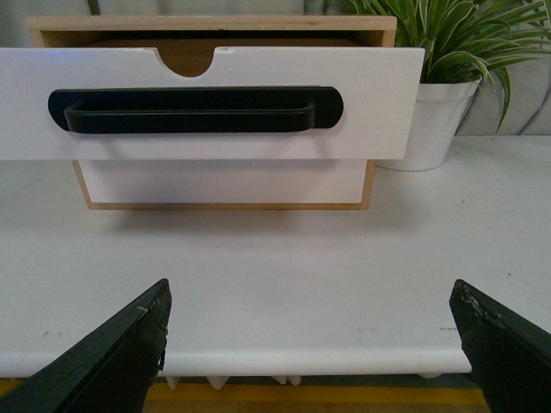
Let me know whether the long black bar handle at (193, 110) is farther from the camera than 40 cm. no
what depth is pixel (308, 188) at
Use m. Depth: 0.420 m.
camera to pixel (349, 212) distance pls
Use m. It's 0.427 m away.
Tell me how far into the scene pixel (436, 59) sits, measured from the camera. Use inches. I'd say 17.9 in.
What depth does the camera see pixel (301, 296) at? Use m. Estimated at 0.304 m.
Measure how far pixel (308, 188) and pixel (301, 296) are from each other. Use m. My estimate is 0.157 m.
